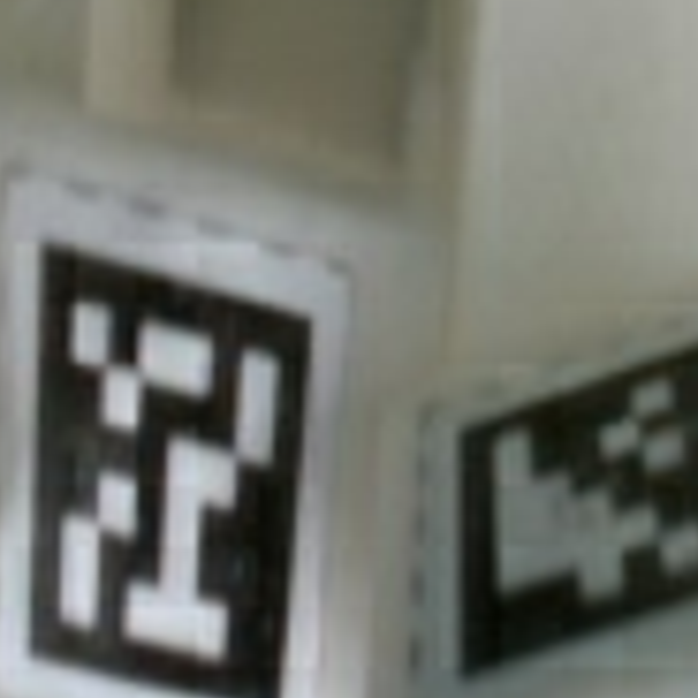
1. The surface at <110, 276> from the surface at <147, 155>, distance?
0.6 cm.
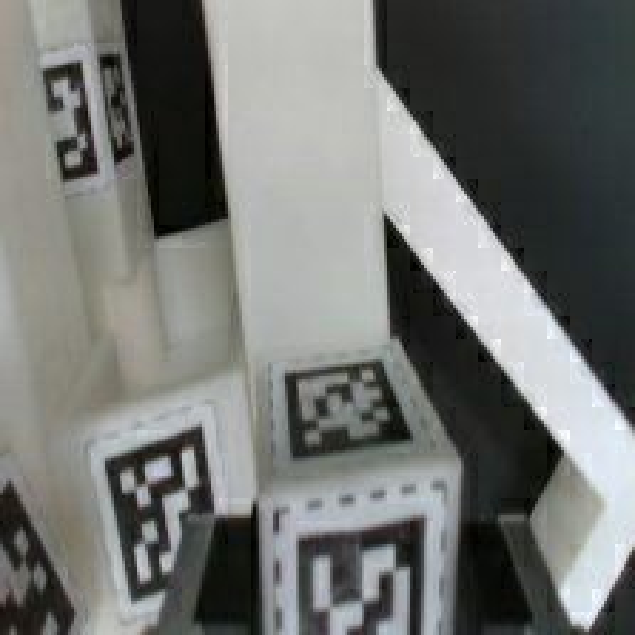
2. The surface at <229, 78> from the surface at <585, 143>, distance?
15.4 cm.
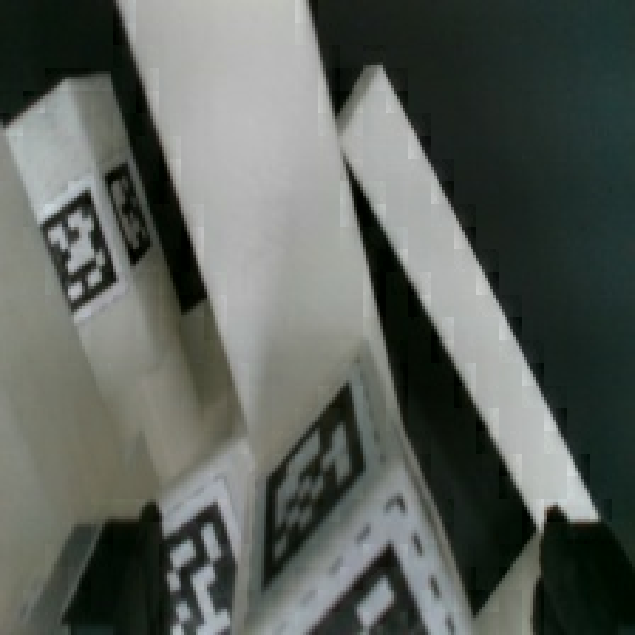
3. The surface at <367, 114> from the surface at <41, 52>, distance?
12.4 cm.
